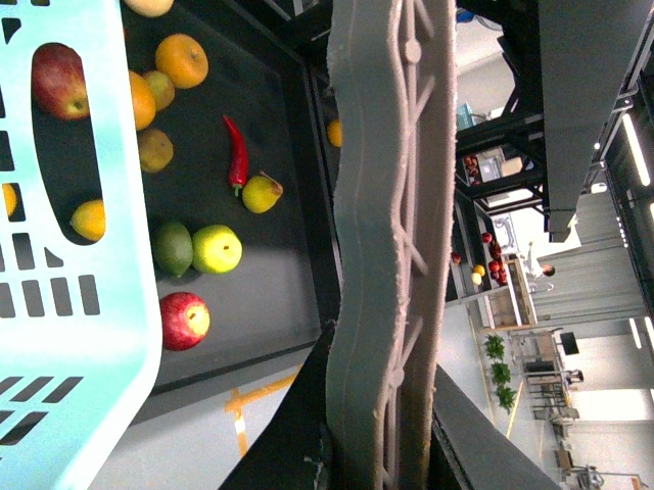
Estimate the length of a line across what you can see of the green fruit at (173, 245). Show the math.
Physical size ≈ 8.0 cm
Endpoints: (173, 221), (173, 276)
Size in pixels = 276 - 221 = 55 px
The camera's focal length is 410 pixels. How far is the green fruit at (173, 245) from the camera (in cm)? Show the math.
Depth = focal length · physical size / size in pixels = 410 · 8.0 / 55 = 59.6 cm
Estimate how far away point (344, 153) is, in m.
0.071
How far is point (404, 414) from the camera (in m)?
0.067
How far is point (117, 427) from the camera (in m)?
0.192
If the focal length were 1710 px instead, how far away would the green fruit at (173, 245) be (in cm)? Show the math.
Depth = focal length · physical size / size in pixels = 1710 · 8.0 / 55 = 248.7 cm
